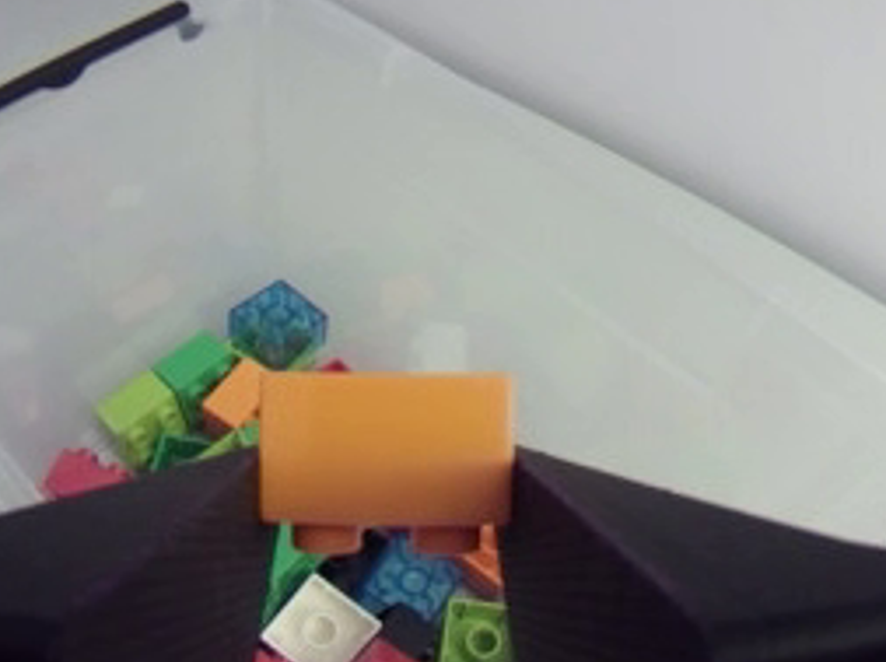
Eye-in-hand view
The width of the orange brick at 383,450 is 0.7 inches.
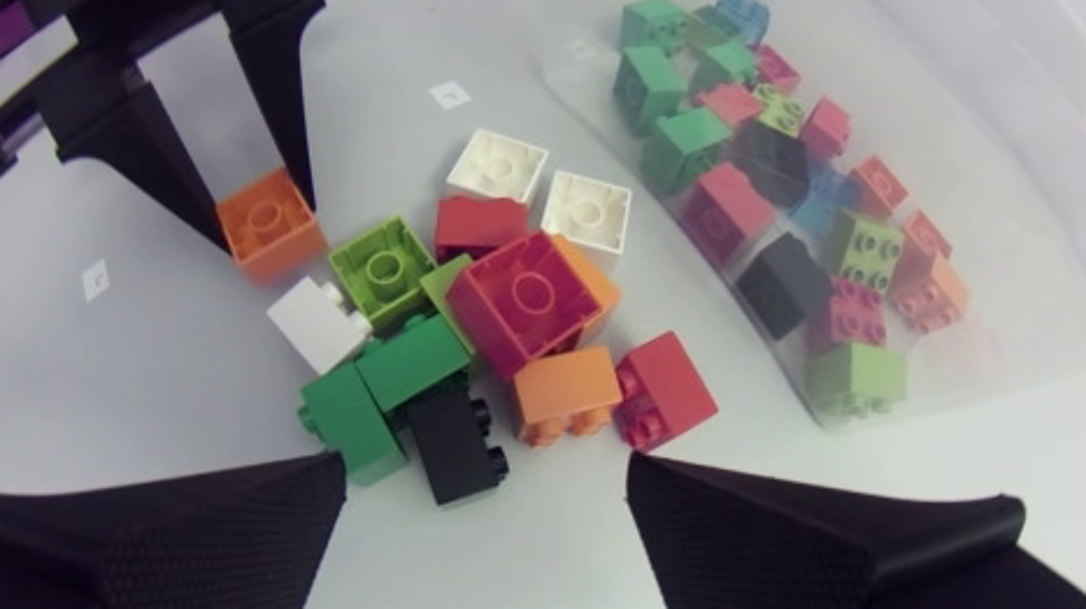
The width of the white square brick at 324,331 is 0.9 inches.
